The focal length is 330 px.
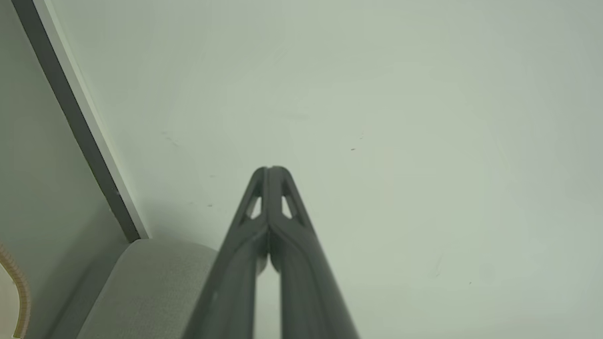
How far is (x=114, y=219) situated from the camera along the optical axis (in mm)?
805

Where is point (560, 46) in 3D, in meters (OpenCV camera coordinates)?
(0.444, -0.211, 0.577)

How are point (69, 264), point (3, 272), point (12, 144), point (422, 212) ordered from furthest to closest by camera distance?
point (422, 212)
point (69, 264)
point (12, 144)
point (3, 272)

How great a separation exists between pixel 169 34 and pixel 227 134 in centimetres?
22.4

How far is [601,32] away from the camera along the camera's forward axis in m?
0.560

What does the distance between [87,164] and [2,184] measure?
0.706ft

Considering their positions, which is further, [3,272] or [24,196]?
[24,196]

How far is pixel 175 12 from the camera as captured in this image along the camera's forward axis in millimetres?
508

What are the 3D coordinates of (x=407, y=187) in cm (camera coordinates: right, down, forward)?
(23.7, 4.0, 76.8)

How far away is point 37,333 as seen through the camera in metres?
0.552

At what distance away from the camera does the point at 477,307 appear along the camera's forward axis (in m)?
1.052

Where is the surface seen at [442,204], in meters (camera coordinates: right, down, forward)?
(0.324, 0.081, 0.799)

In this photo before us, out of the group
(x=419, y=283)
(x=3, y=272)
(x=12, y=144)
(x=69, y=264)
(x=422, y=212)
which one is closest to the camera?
(x=3, y=272)

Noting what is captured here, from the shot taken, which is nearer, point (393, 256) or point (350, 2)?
point (350, 2)

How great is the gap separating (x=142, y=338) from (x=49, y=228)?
0.944 feet

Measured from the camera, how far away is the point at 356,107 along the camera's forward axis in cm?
63.9

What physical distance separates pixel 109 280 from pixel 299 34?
1.886 feet

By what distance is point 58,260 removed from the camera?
0.613 meters

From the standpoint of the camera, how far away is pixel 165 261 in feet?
2.110

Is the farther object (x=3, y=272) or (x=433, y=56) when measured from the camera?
(x=433, y=56)

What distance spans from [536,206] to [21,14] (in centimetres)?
112.3

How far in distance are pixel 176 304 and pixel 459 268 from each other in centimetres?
73.6

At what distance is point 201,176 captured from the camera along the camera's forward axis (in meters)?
0.724
